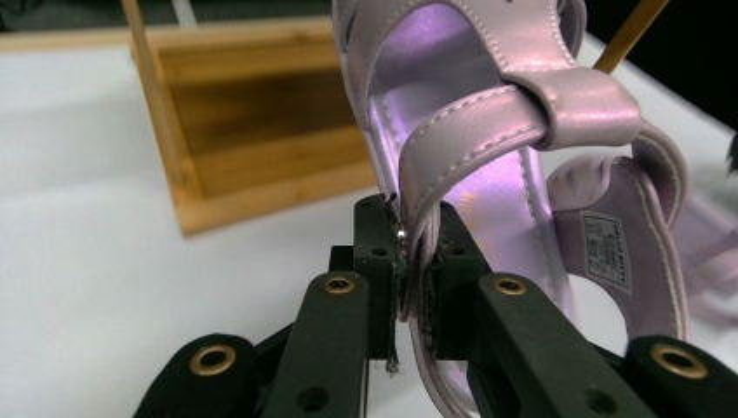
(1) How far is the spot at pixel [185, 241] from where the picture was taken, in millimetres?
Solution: 241 mm.
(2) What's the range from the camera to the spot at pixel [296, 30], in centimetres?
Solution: 41.1 cm.
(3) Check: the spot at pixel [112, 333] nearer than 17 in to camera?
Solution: Yes.
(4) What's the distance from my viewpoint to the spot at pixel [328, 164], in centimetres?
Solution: 30.0 cm.
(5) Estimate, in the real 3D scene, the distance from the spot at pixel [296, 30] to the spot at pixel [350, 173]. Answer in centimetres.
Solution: 21.3 cm.
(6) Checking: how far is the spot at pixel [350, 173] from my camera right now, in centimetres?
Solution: 29.6 cm.
